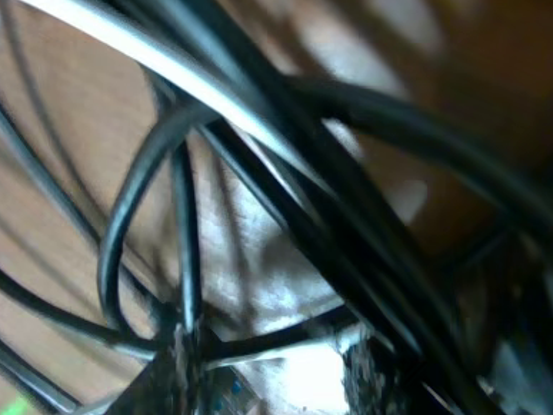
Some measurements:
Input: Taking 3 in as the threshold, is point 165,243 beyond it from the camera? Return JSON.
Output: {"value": true}
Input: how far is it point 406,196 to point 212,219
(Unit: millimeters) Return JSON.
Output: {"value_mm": 47}
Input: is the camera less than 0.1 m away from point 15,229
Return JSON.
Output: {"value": false}
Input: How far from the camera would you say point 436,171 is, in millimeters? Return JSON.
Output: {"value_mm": 79}
